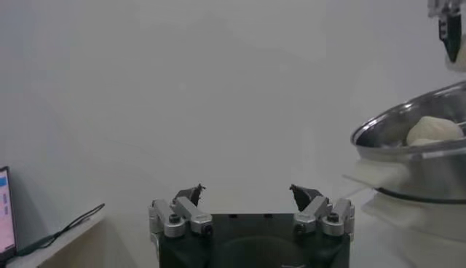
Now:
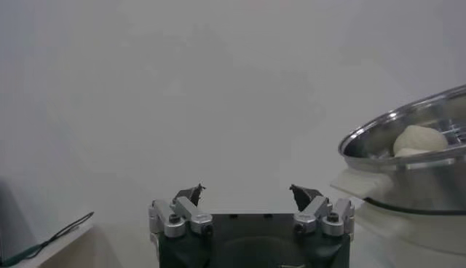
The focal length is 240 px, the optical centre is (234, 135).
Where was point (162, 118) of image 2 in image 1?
[172, 111]
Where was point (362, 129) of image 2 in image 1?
[375, 121]
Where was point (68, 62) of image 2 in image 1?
[79, 56]
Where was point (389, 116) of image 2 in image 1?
[403, 107]
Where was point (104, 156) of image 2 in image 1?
[114, 149]
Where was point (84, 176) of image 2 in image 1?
[94, 169]
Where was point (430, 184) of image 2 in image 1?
[448, 173]
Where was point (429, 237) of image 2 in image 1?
[446, 226]
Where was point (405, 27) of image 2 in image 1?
[419, 17]
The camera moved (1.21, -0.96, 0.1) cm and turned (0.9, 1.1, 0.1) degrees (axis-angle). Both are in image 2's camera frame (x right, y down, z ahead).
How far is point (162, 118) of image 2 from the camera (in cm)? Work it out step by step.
In image 1: (172, 111)
Lens distortion: small
With the camera's turn undone = (172, 111) rotated by (-0.9, -1.1, -0.1) degrees = (167, 115)
Disparity in x = 167 - 162 = 5 px, too small to triangulate
Depth ≈ 68.2 cm
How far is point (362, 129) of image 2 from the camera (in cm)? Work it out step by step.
In image 1: (375, 121)
Lens distortion: small
With the camera's turn undone = (375, 121) rotated by (-0.9, -1.1, -0.1) degrees = (369, 125)
Disparity in x = 369 - 362 = 7 px, too small to triangulate
Depth ≈ 46.4 cm
